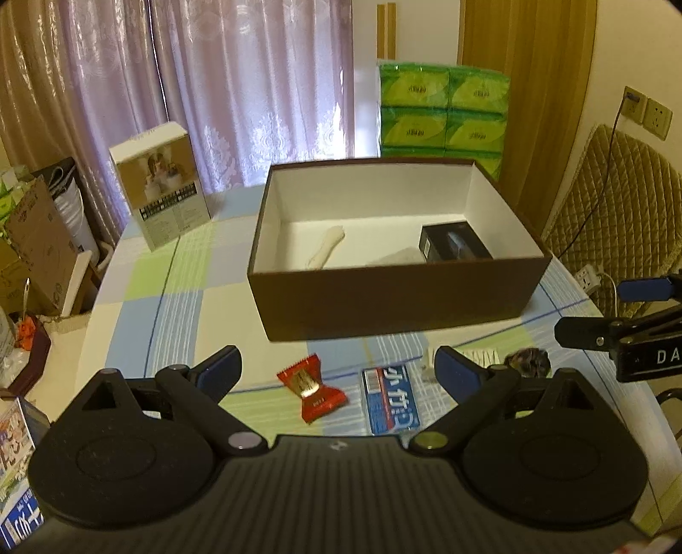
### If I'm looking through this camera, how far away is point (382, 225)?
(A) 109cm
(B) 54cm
B

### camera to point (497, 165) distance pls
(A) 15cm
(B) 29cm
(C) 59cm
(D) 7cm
C

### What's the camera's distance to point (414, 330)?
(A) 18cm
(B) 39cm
B

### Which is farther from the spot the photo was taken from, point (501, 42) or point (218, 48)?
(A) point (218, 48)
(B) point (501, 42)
A

